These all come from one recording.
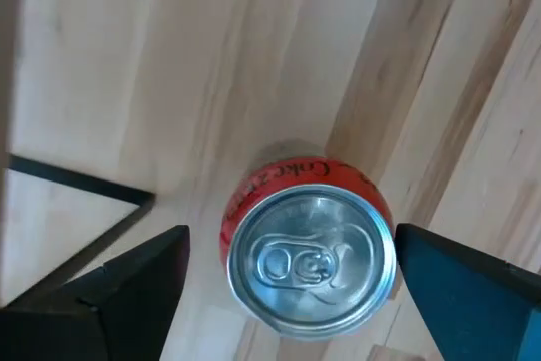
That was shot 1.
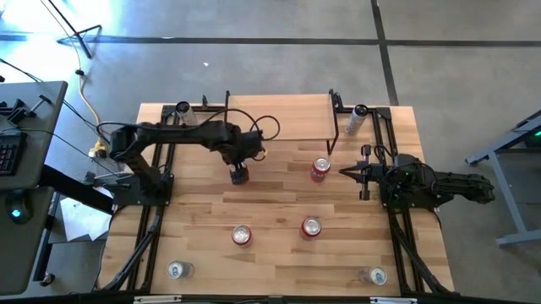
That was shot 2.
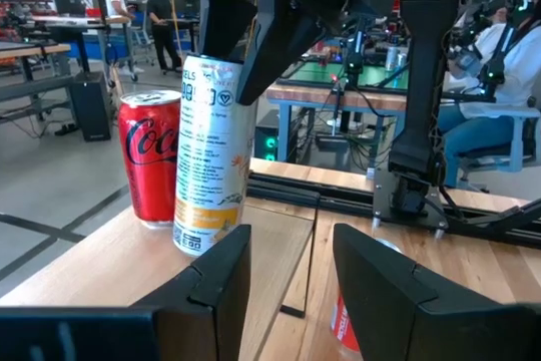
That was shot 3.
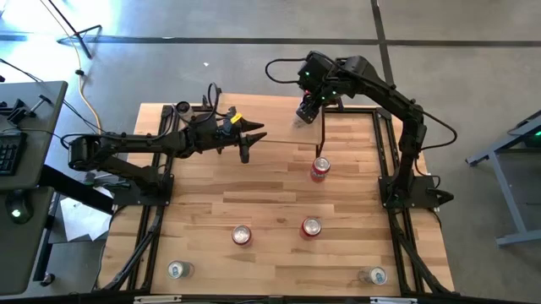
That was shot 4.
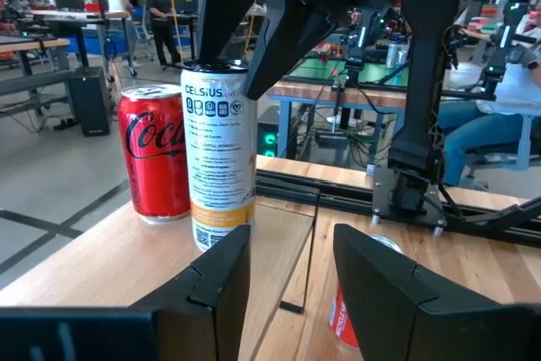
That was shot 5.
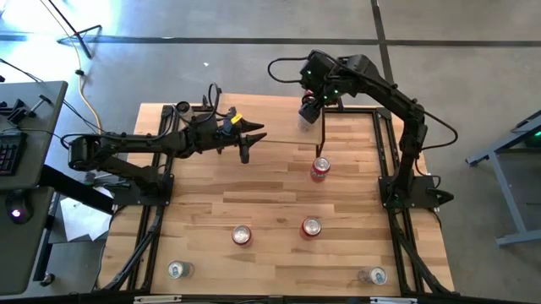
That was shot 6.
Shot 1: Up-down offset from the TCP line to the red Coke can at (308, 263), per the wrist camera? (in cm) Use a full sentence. From the hand camera's perspective, the red Coke can at (308, 263) is offset from the gripper centerline by 0.2 cm down.
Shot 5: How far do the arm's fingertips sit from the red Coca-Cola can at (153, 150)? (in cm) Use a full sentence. From the end effector fingertips to the red Coca-Cola can at (153, 150) it is 21.7 cm.
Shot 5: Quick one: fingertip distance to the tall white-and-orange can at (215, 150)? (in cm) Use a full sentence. The gap from the gripper tips to the tall white-and-orange can at (215, 150) is around 13.7 cm.
